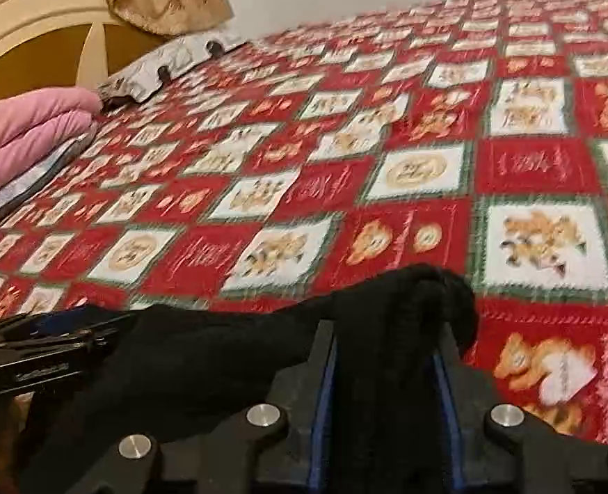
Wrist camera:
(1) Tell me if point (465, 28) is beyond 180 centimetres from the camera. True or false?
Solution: False
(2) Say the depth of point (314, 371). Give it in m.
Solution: Roughly 0.094 metres
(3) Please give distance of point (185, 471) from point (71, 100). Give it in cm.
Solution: Roughly 109.0 centimetres
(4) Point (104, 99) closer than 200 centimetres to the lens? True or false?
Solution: True
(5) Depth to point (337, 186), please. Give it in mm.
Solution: Roughly 380 millimetres
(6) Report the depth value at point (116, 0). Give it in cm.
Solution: Roughly 133.6 centimetres
